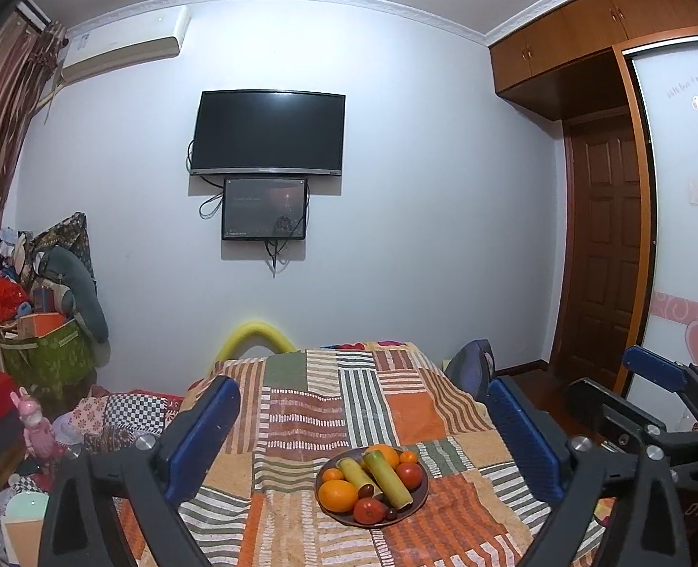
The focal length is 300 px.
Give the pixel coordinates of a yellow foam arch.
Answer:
(255, 337)

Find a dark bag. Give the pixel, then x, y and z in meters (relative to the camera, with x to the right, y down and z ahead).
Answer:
(470,369), at (0.672, 0.475, 1.542)

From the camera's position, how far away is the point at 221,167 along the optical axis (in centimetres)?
122.6

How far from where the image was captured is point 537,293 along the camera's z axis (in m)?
1.937

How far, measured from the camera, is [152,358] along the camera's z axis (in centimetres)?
132.0

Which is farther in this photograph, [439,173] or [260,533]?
[439,173]

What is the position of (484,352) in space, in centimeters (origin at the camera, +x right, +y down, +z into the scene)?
(76.2, 38.5, 156.3)

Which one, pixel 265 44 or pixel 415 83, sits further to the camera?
pixel 415 83

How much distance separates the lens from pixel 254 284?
1421 millimetres

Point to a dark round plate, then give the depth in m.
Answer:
(417, 496), 0.391 m

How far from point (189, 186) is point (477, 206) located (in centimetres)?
159.3

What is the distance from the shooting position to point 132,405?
717mm

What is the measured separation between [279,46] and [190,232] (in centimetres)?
109.8

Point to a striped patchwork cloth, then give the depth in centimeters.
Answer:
[310,418], 61.9 centimeters

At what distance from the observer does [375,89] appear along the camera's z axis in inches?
55.62

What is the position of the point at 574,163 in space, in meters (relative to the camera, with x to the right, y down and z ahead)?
(1.653, -0.914, 1.667)

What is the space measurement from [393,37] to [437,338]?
6.169ft

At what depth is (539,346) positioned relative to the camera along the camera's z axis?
6.692ft

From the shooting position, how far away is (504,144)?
1671mm

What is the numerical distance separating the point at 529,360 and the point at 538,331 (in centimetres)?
24.2

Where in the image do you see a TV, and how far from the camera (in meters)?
(268, 132), 1.257 meters

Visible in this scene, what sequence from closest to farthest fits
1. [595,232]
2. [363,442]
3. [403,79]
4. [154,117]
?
[363,442] → [154,117] → [403,79] → [595,232]
